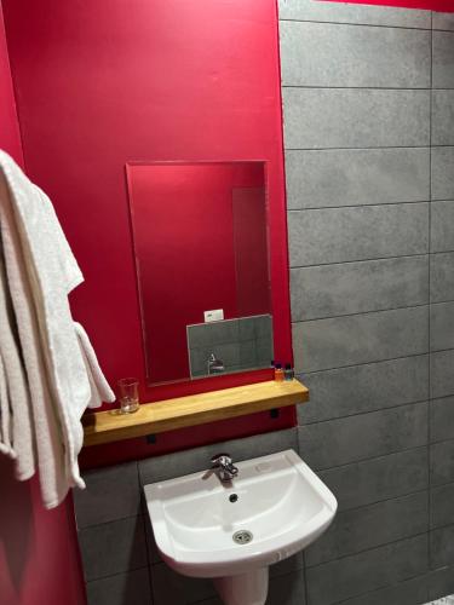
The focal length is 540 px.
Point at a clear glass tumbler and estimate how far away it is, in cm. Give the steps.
Position in the image: (128, 395)
Edges: (128, 378), (128, 413)
Apparent size = 413 - 378 = 35 px
True size ≈ 9.2 cm
Depth = focal length × true size / apparent size = 540 × 9.2 / 35 = 141.9 cm
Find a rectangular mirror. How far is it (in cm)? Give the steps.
Position in the image: (201, 268)
Edges: (194, 163), (208, 374)
Apparent size = √((208 - 194)² + (374 - 163)²) = 211 px
True size ≈ 57.9 cm
Depth = focal length × true size / apparent size = 540 × 57.9 / 211 = 148.2 cm
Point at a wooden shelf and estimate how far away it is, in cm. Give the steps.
Position in the image: (193, 412)
Edges: (86, 431), (306, 390)
Apparent size = √((306 - 86)² + (431 - 390)²) = 224 px
True size ≈ 59.0 cm
Depth = focal length × true size / apparent size = 540 × 59.0 / 224 = 142.2 cm
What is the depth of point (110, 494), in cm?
145.1
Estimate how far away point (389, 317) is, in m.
1.638
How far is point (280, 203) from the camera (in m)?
1.502
